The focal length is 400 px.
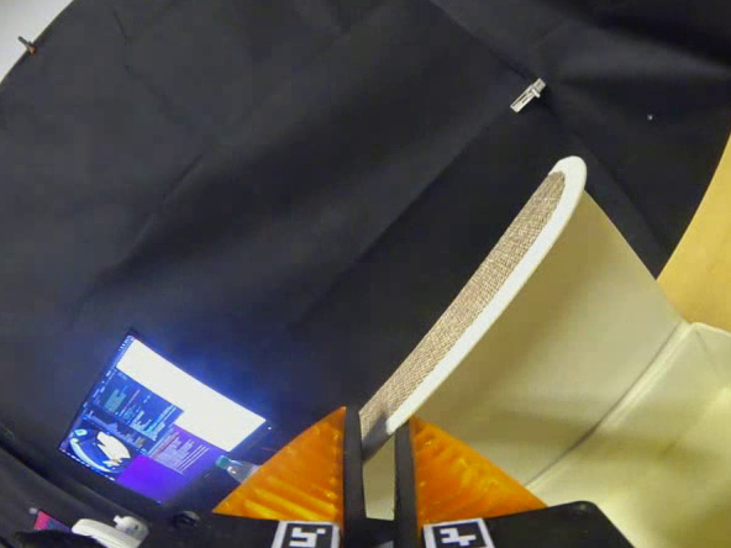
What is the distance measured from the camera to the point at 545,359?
151 mm

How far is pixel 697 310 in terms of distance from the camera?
363 millimetres

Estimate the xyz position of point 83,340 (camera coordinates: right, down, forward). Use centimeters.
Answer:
(-67.3, 19.2, 78.6)

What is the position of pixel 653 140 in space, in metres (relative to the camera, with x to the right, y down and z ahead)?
(0.623, -0.323, 0.668)

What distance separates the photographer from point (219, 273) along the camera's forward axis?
2.566 feet

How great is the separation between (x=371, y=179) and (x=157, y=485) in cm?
93.0

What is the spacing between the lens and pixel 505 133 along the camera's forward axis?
768 mm

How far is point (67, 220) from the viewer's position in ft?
2.42

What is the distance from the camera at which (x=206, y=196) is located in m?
0.76

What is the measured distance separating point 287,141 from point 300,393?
0.61m

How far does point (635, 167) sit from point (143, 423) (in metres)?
1.25

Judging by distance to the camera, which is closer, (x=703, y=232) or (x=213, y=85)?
(x=703, y=232)

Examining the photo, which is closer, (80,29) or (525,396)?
(525,396)

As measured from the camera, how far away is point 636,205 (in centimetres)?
80.7

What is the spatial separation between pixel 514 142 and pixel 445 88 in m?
0.20

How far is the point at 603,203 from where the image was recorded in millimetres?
799

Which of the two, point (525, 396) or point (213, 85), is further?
point (213, 85)

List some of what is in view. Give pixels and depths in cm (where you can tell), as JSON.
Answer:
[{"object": "cream fabric storage box", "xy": [729, 431]}, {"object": "lit monitor", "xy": [161, 423], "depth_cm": 69.8}]
